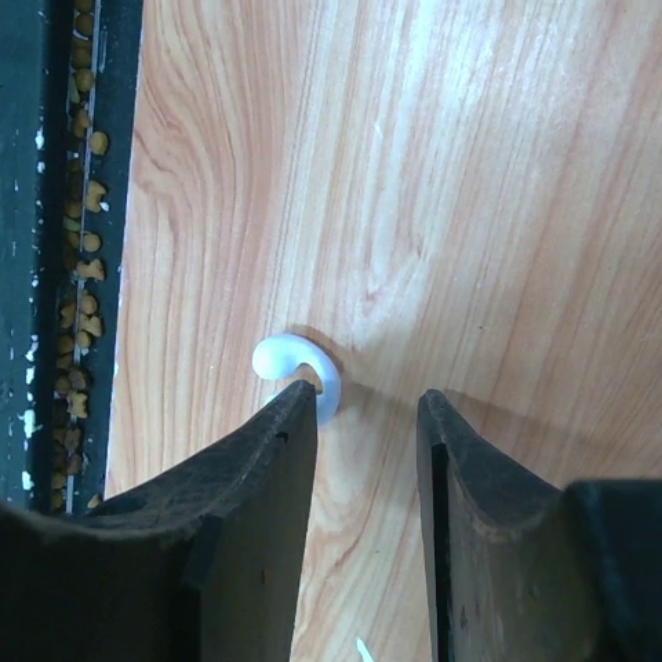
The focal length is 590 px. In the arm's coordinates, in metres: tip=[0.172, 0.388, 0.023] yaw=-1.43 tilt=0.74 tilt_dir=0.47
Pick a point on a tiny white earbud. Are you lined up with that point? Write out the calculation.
Tiny white earbud: pixel (286, 350)
Going straight down, the gripper lands at: (377, 388)
Offset right in the picture ≈ -0.025 m
Offset up in the picture ≈ 0.010 m
Picture right, in the arm's axes = (cos(yaw), sin(yaw)) = (cos(-1.43), sin(-1.43)) = (0.140, -0.990)
Picture up, in the arm's axes = (-sin(yaw), cos(yaw)) = (0.990, 0.140)
Move = offset right × picture right + offset up × picture up = -0.025 × (0.140, -0.990) + 0.010 × (0.990, 0.140) = (0.006, 0.026) m
Target = tip + move = (0.172, 0.388) + (0.006, 0.026) = (0.178, 0.414) m
Distance to move = √(0.006² + 0.026²) = 0.027 m
Lined up (within 0.02 m)? 0.027 ≥ 0.02, so no
